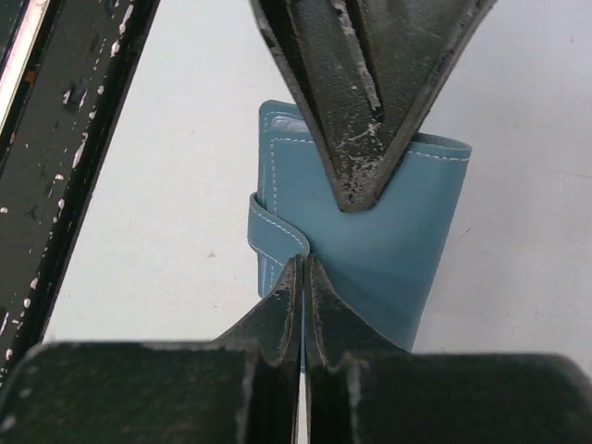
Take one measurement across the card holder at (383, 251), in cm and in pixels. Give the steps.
Real size ≈ 7.9 cm
Edges: (249, 199), (442, 247)
Apparent size = sqrt((442 - 249)^2 + (247 - 199)^2) = 199 px
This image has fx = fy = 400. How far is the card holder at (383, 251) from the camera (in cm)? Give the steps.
Depth = focal length * real size / apparent size = 400 * 7.9 / 199 = 15.9 cm
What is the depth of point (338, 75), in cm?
12.2
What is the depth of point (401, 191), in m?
0.138
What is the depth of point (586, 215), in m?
0.355
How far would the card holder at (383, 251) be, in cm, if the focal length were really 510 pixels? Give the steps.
Depth = focal length * real size / apparent size = 510 * 7.9 / 199 = 20.2 cm
